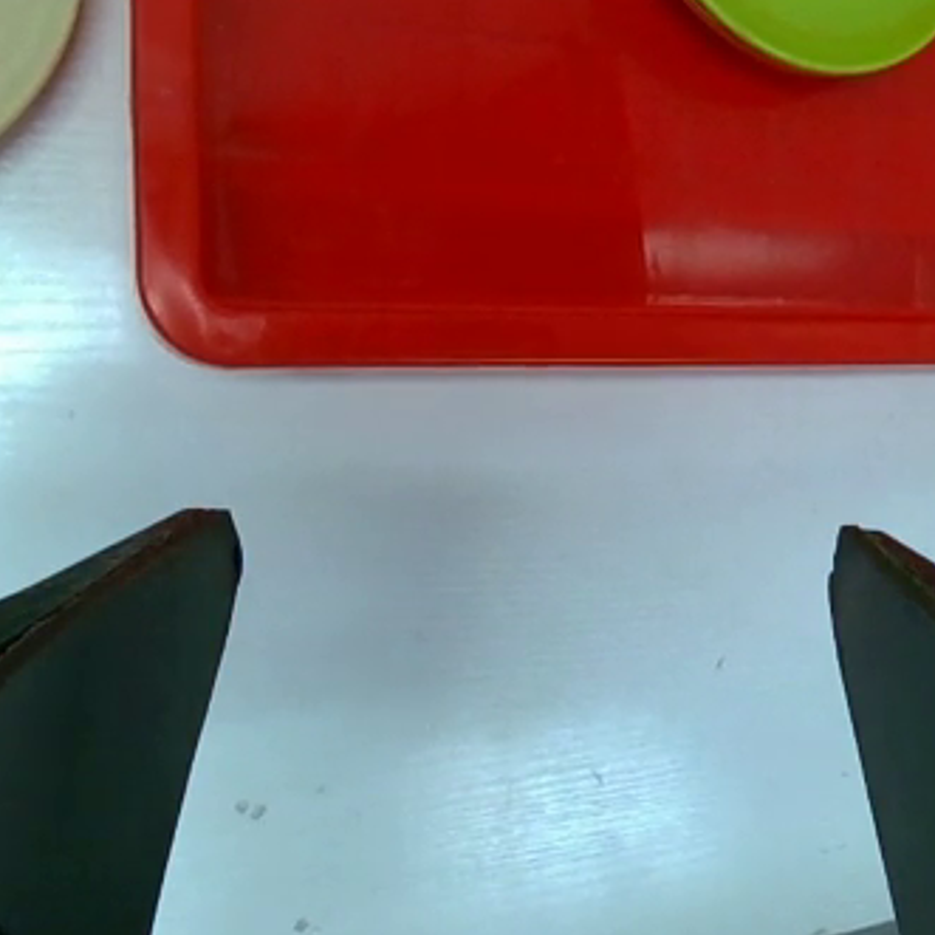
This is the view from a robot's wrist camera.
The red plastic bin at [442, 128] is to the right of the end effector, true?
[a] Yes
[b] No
[b] No

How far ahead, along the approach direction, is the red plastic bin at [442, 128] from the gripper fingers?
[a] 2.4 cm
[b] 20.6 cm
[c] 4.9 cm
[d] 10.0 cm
[b] 20.6 cm

